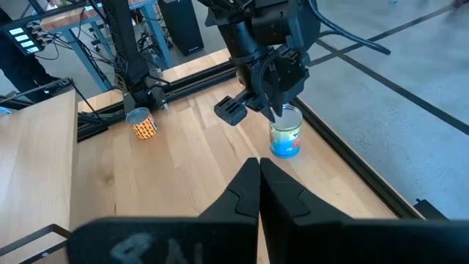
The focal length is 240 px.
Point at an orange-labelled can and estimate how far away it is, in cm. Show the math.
Position in the image: (139, 118)
Opposite edges: (134, 110), (151, 136)
Span in pixels = sqrt((151 - 134)^2 + (136 - 110)^2) = 31 px
Real span ≈ 8.5 cm
Distance from the camera = focal length * real span / span in pixels = 240 * 8.5 / 31 = 65.8 cm
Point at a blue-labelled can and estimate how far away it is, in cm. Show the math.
Position in the image: (286, 128)
Opposite edges: (270, 130), (300, 132)
Span in pixels = sqrt((300 - 270)^2 + (132 - 130)^2) = 30 px
Real span ≈ 6.1 cm
Distance from the camera = focal length * real span / span in pixels = 240 * 6.1 / 30 = 48.8 cm
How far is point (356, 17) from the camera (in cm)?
267.0
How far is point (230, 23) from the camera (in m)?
0.319
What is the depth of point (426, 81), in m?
1.802
